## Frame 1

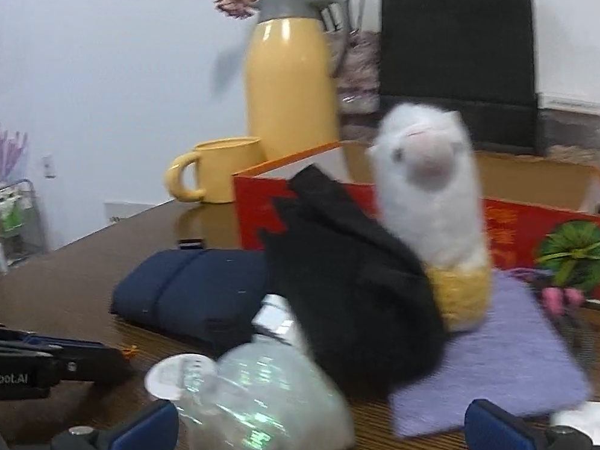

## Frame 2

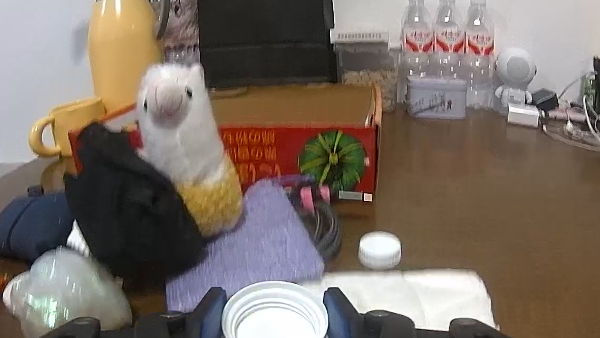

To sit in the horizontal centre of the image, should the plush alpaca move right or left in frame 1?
left
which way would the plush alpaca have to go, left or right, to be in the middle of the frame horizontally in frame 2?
right
